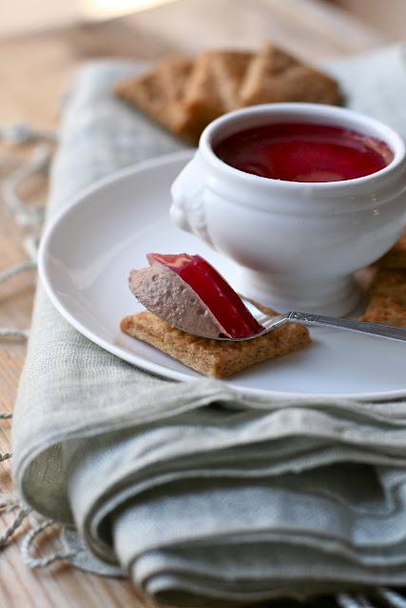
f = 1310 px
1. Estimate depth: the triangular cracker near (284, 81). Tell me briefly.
Maybe 624 mm.
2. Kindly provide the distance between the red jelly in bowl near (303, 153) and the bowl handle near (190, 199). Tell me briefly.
About 46 mm.
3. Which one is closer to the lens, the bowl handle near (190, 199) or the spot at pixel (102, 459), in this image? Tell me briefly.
The nearer one is the spot at pixel (102, 459).
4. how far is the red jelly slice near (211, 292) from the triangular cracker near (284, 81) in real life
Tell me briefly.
The distance is about 216 mm.
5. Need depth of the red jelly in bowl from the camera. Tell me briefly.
Maybe 478 mm.
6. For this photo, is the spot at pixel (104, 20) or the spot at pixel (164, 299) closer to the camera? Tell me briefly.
The closer one is the spot at pixel (164, 299).
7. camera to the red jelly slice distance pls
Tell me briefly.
It's about 438 mm away.
